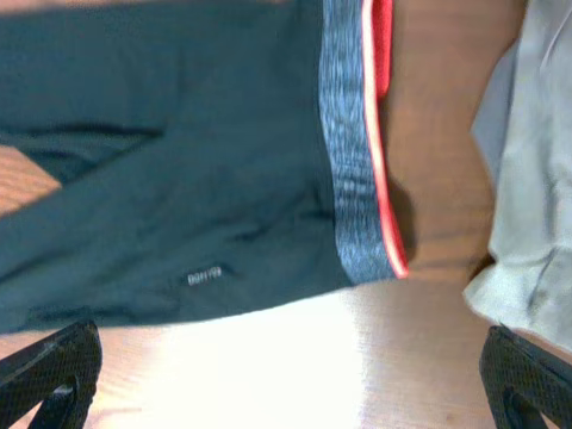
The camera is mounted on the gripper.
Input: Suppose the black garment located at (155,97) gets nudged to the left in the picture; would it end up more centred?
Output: No.
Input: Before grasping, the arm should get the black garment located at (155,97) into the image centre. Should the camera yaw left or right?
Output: Left.
